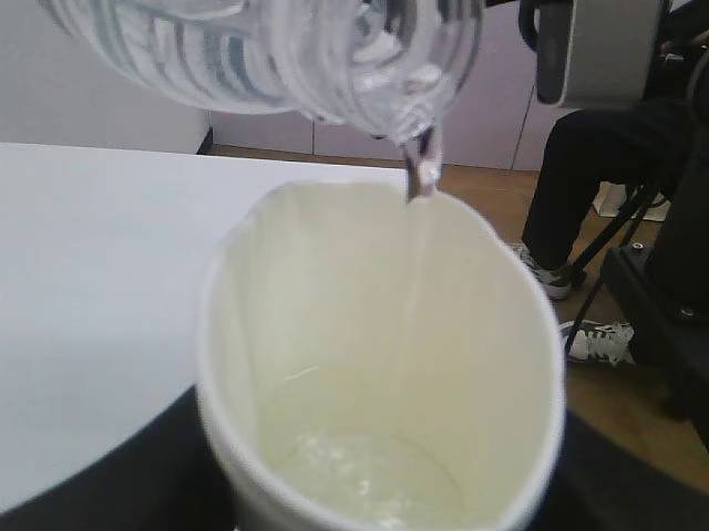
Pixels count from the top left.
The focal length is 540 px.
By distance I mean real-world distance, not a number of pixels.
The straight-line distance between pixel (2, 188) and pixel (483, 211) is 61.2 in.
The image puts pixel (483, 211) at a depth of 71.6 in.
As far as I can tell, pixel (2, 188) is 17.2 in from the camera.
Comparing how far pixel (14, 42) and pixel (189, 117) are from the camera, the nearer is pixel (14, 42).
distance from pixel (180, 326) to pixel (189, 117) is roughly 55.6 in
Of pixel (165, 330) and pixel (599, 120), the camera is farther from pixel (599, 120).
